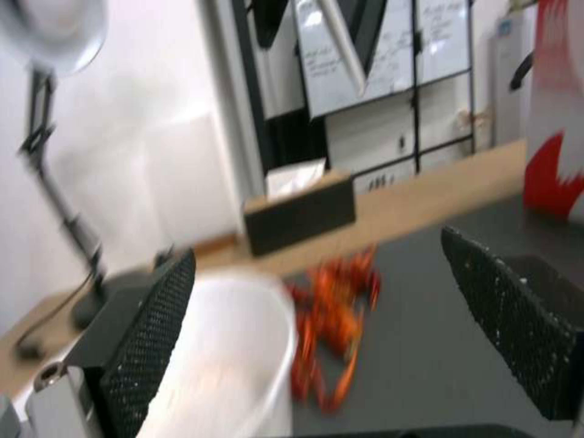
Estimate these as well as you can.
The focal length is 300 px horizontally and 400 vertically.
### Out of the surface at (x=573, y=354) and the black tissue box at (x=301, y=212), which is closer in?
The surface at (x=573, y=354)

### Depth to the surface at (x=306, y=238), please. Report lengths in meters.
0.59 meters

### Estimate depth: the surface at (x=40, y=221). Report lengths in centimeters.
64 centimeters

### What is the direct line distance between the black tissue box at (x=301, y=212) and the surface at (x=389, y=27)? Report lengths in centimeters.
221 centimeters

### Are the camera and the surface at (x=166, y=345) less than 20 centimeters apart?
Yes

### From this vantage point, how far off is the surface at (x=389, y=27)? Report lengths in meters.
2.30 meters

